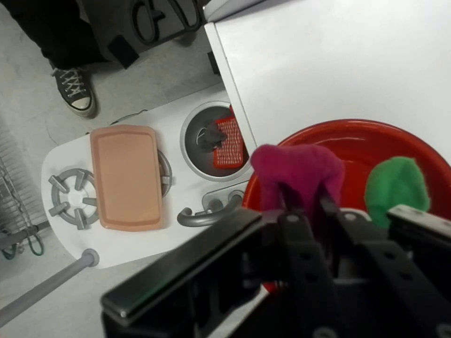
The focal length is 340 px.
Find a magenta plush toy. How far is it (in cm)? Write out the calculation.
Pixel: (300, 165)
Endpoints: (259, 181), (343, 181)
Size in pixels = 343 - 259 = 84 px
True size ~ 4.2 cm
Distance from the camera = focal length * true size / size in pixels = 340 * 4.2 / 84 = 17.0 cm
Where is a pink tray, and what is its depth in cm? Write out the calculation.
Pixel: (129, 178)
Endpoints: (123, 125), (133, 231)
Size in pixels = sqrt((133 - 123)**2 + (231 - 125)**2) = 106 px
True size ~ 23.0 cm
Distance from the camera = focal length * true size / size in pixels = 340 * 23.0 / 106 = 73.8 cm
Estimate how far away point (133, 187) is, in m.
0.73
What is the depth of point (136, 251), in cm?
77.9
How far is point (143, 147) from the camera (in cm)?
71.6
